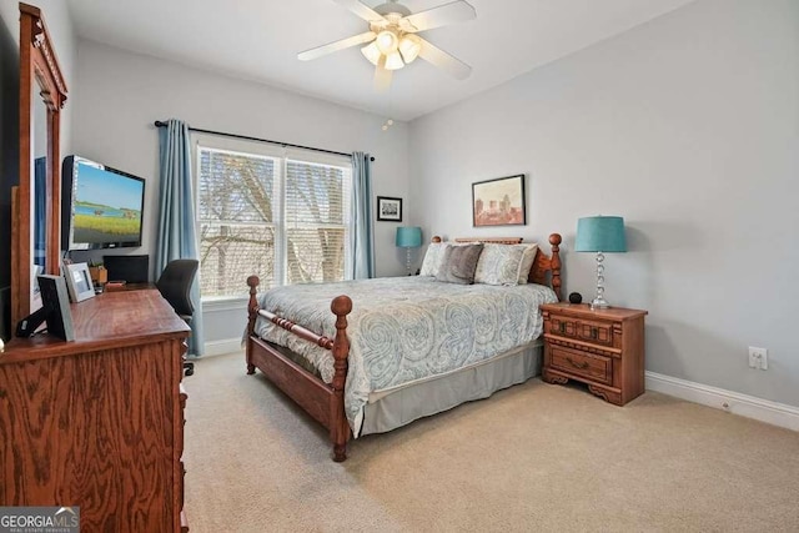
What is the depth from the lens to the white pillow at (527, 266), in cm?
360.0
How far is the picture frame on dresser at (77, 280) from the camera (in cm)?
185.6
